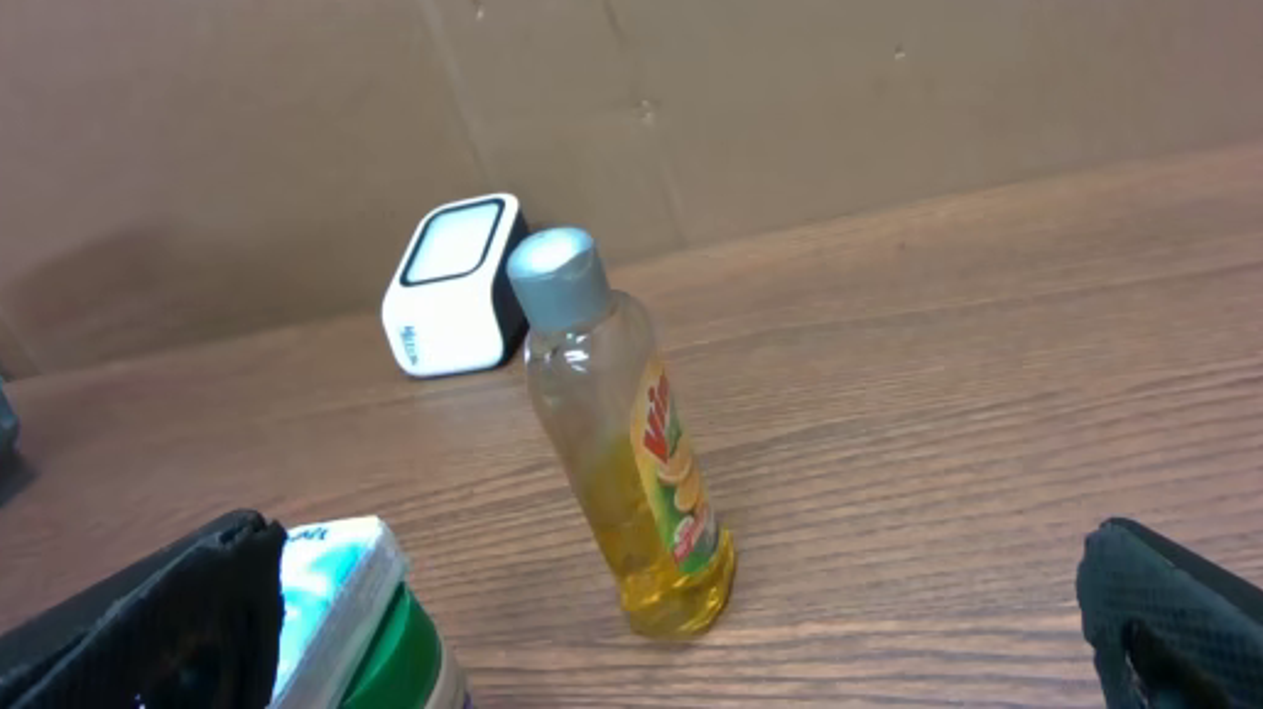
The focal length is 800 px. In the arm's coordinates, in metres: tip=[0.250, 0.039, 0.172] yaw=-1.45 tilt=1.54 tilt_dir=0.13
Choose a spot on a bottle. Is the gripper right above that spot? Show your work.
Bottle: pixel (629, 437)
Where the gripper would land: below the picture
Offset right in the picture ≈ -0.056 m
Offset up in the picture ≈ 0.154 m
Picture right, in the arm's axes = (cos(yaw), sin(yaw)) = (cos(-1.45), sin(-1.45)) = (0.121, -0.993)
Picture up, in the arm's axes = (-sin(yaw), cos(yaw)) = (0.993, 0.121)
Move = offset right × picture right + offset up × picture up = -0.056 × (0.121, -0.993) + 0.154 × (0.993, 0.121) = (0.146, 0.074) m
New position = tip + move = (0.250, 0.039) + (0.146, 0.074) = (0.396, 0.113) m
Distance to move = √(0.146² + 0.074²) = 0.164 m
Lined up (within 0.02 m)? 0.164 ≥ 0.02, so no
